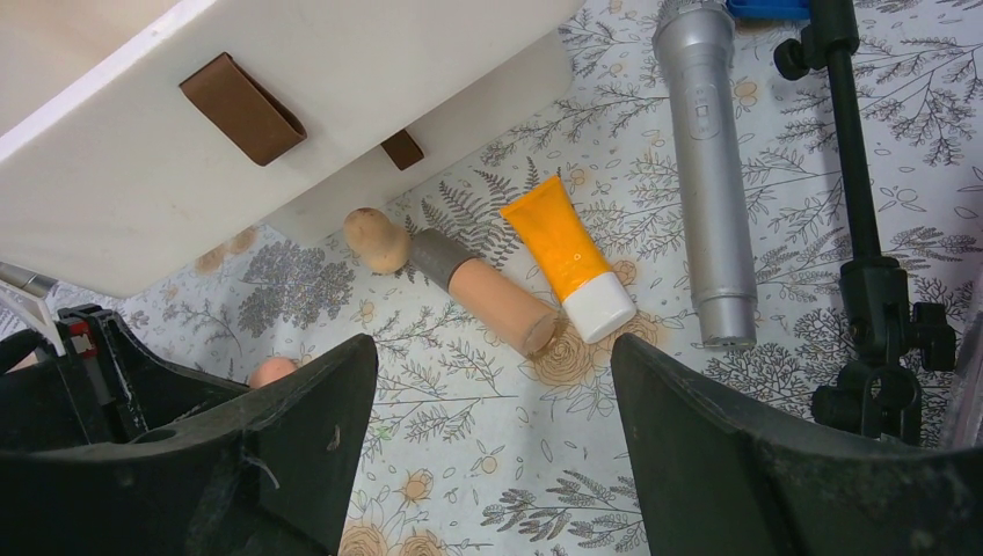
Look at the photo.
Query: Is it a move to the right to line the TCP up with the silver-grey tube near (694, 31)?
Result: yes
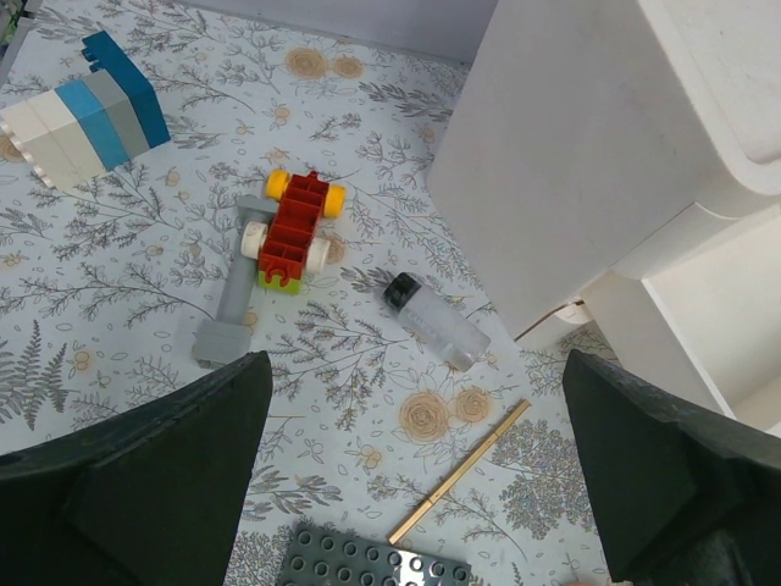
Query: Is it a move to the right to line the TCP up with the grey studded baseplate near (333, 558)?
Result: no
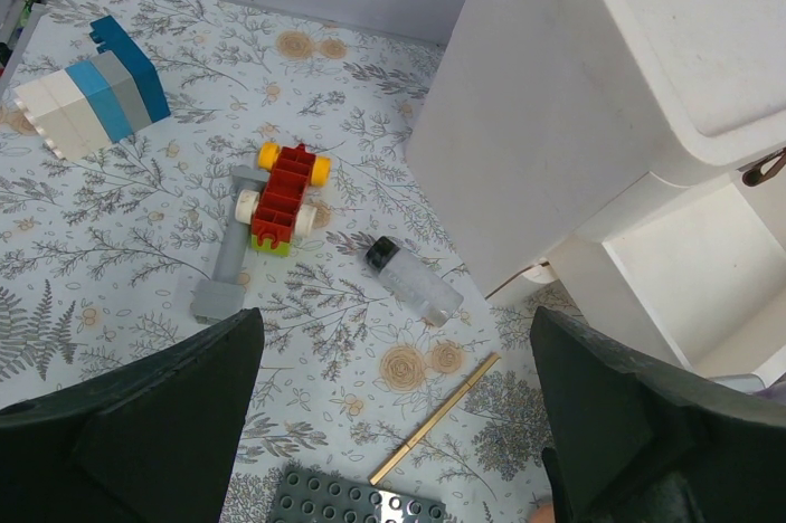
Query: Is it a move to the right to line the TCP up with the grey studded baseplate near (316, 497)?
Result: no
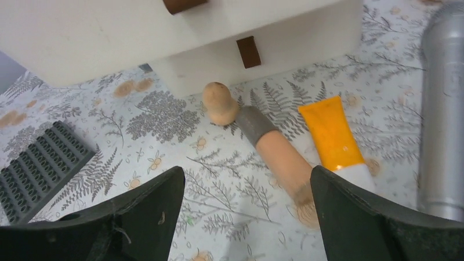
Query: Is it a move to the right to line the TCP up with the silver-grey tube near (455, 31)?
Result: yes
